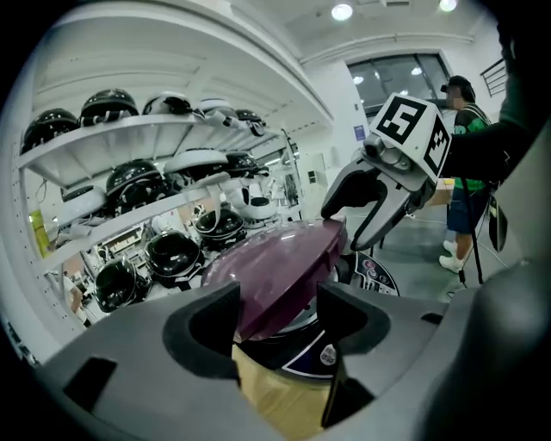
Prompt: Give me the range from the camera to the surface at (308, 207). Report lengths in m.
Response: 4.44

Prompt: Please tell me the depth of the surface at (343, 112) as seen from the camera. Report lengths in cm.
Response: 309

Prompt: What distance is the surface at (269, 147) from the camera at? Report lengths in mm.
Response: 4717

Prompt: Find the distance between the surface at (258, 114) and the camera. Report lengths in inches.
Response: 93

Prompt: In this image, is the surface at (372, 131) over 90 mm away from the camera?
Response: yes

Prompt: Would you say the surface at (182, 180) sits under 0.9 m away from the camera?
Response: yes

